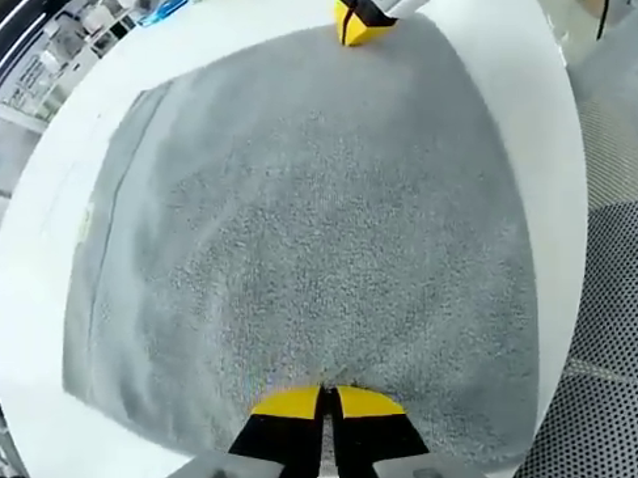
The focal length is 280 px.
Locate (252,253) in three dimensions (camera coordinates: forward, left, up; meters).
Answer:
(0.142, 0.035, -0.007)

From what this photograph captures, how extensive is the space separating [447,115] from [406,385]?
155 millimetres

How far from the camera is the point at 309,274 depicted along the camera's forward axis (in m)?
0.13

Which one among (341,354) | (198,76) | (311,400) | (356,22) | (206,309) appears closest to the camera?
(311,400)

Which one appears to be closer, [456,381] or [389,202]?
[456,381]

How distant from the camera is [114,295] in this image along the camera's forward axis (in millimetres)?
161

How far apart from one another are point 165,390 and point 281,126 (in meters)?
0.18

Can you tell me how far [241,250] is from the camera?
14.4 cm

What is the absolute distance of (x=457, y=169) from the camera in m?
0.14

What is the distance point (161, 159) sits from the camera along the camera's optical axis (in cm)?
19.5

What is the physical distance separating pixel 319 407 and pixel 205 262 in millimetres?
100

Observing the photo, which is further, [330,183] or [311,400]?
[330,183]

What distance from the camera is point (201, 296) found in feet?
0.45

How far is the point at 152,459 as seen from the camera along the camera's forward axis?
0.12m

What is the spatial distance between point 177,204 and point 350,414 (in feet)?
0.53

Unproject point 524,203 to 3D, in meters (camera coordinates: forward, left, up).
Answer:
(0.122, -0.113, 0.022)

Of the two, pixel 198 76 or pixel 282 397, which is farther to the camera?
pixel 198 76

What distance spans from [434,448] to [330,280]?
91mm

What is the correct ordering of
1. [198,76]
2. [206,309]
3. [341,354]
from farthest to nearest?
1. [198,76]
2. [206,309]
3. [341,354]

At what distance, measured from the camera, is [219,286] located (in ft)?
0.45

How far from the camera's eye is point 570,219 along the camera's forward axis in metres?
0.11

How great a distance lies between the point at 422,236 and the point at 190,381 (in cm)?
14.0

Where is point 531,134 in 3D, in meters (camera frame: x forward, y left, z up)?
(0.136, -0.140, 0.075)
